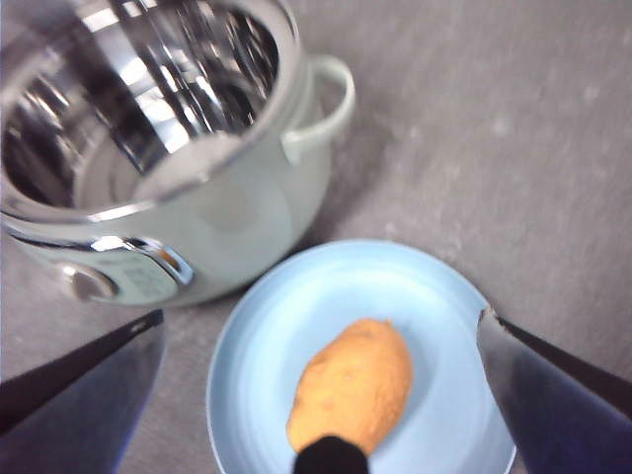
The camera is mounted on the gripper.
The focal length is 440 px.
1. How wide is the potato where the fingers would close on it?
About 0.063m.
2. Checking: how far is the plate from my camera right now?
Depth: 0.334m.
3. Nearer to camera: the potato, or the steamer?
That's the potato.
